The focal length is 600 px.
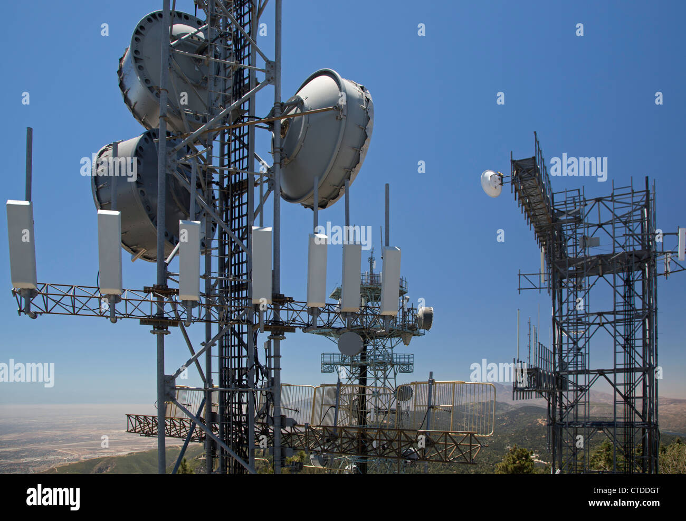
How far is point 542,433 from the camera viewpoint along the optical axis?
251 ft

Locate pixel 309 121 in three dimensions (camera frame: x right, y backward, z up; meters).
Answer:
(-1.12, -20.19, 4.66)

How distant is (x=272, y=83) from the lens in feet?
65.7

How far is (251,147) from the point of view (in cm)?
2005

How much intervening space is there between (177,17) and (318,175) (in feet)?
27.6

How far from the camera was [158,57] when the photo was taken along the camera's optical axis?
2158 cm

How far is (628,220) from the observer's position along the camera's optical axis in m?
26.5

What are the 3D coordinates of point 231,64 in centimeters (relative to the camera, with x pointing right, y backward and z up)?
(-368, -1983, 647)

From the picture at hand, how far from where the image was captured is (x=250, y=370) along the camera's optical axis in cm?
1917

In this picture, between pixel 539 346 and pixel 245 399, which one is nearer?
pixel 245 399

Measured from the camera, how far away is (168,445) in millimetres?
60688

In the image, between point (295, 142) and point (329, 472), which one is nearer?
point (295, 142)

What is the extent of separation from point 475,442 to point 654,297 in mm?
14056

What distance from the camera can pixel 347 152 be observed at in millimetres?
20156

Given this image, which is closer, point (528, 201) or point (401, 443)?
point (401, 443)

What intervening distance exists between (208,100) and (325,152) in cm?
431

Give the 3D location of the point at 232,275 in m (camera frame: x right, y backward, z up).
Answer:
(-3.72, -20.25, -0.50)

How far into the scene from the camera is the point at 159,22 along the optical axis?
21.9m

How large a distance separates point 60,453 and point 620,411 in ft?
201

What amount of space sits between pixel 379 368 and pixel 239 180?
2118 centimetres

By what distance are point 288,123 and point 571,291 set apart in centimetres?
1535
